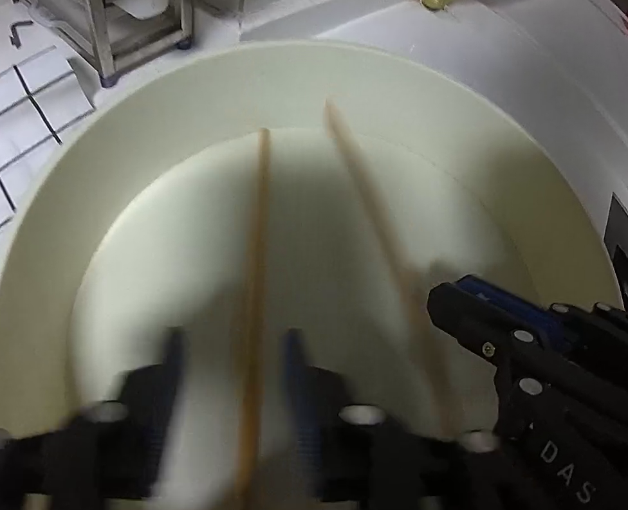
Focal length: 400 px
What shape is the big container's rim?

Round

Tell me how far into the scene the wooden chopstick located at (257, 259) sits, measured from the camera. Reply in plain English.

I'd estimate 182 mm.

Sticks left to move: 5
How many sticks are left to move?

5 sticks

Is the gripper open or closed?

The gripper at the bottom is open.

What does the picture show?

Black robot grippers are over a large, round, pale container with two thin wooden sticks in it.

